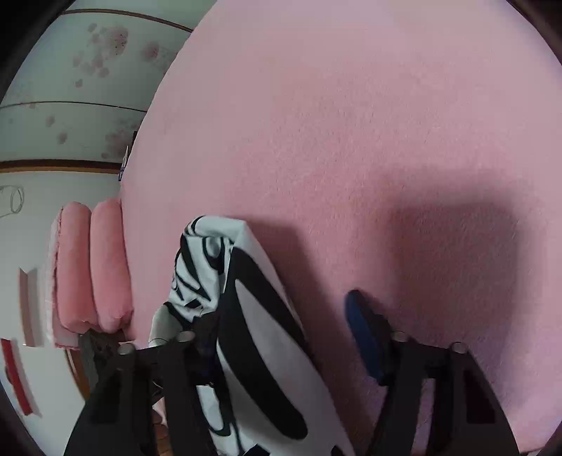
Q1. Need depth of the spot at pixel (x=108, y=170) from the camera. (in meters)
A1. Approx. 1.584 m.

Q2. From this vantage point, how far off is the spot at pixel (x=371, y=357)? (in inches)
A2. Approx. 3.0 in.

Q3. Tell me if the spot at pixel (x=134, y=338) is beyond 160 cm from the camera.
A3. Nope.

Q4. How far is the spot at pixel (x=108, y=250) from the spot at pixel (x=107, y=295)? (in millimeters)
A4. Approx. 219 mm.

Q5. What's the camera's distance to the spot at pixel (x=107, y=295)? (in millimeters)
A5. Approx. 730 mm.

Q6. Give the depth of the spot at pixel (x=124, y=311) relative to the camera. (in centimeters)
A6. Approx. 74.6 cm.

